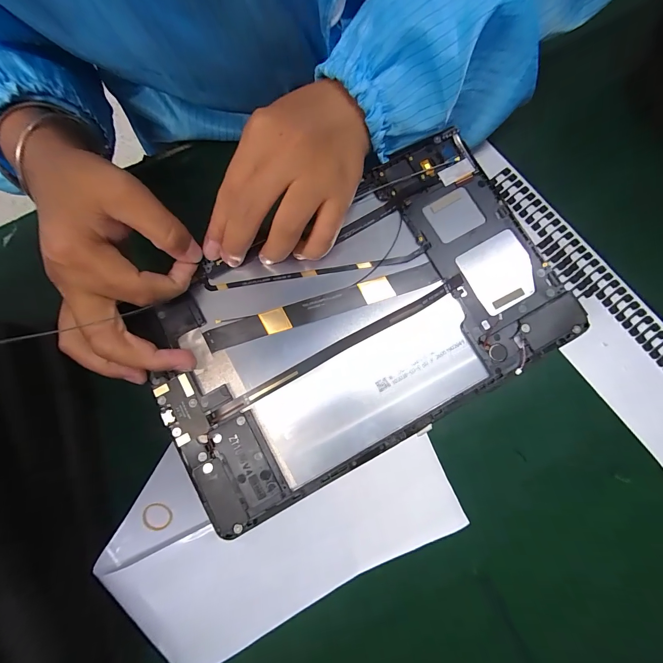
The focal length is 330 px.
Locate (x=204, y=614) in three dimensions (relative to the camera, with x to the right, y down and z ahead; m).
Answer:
(-0.075, 0.169, 0.196)

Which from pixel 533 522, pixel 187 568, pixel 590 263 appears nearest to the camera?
pixel 187 568

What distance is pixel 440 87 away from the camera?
18.0 cm

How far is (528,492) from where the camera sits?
0.757 ft

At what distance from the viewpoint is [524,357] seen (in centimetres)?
19.0

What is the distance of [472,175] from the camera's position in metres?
0.209

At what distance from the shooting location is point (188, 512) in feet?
0.760

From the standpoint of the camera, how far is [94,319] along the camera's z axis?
0.166 m

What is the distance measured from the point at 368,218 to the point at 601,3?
6.86 inches

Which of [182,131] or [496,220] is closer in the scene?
[496,220]

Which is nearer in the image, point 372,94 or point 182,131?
point 372,94

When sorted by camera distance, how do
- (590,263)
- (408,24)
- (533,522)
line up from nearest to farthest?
(408,24) → (533,522) → (590,263)

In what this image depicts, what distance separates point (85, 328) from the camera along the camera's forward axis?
6.49 inches

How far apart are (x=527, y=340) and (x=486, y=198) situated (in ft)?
0.302

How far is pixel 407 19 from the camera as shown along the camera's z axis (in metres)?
0.165

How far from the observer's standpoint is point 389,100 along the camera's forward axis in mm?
185

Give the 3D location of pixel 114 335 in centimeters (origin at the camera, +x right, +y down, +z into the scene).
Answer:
(-11.0, 0.2, 16.8)

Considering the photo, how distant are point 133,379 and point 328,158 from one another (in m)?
0.163

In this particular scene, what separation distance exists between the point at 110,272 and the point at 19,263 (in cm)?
17.4

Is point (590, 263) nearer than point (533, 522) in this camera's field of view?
No

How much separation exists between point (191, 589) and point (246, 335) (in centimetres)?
15.6

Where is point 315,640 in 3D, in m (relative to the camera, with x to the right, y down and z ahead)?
(-0.011, 0.206, 0.220)

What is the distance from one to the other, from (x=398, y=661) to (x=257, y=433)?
185 mm
